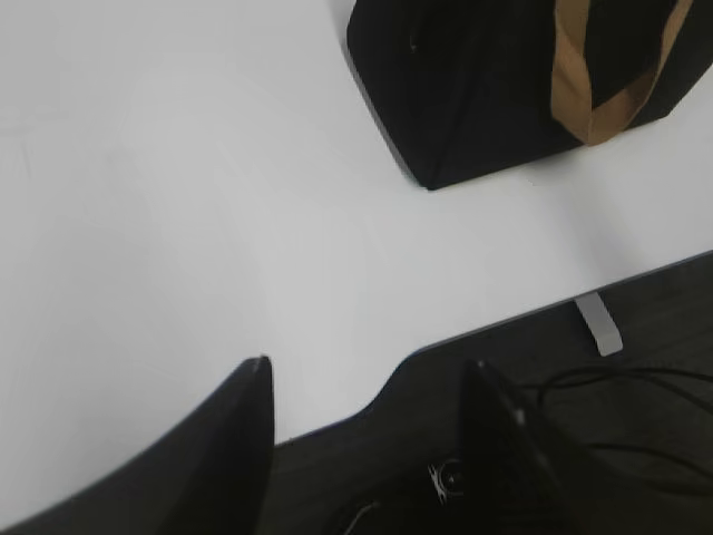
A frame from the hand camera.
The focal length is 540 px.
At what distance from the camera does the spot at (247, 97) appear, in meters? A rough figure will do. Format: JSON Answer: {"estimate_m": 0.43}
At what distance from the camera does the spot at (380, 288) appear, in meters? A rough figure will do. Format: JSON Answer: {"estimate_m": 0.38}
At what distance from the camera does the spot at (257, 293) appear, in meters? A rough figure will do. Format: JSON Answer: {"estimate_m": 0.36}
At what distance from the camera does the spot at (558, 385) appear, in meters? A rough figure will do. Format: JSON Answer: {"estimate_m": 1.17}
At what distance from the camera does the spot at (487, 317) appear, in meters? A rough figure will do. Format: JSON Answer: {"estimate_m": 0.38}
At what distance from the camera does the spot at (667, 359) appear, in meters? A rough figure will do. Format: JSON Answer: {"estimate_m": 1.23}
